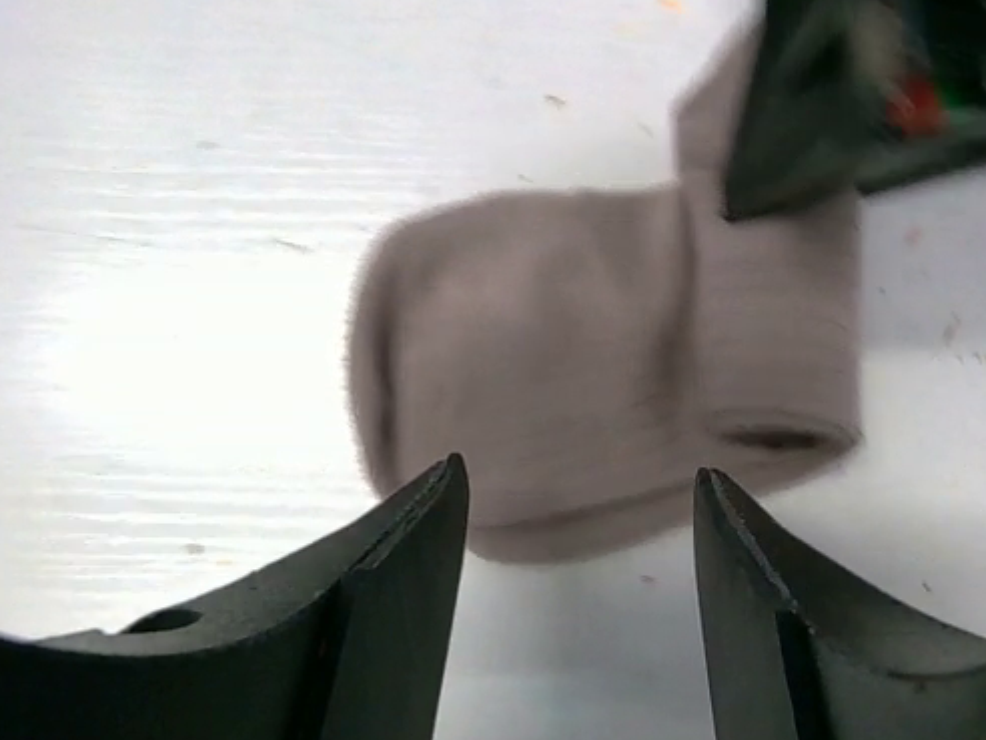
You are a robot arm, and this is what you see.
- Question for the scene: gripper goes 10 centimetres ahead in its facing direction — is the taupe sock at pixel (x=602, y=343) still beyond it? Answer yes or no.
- No.
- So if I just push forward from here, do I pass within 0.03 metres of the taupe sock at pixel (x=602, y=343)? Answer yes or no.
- Yes.
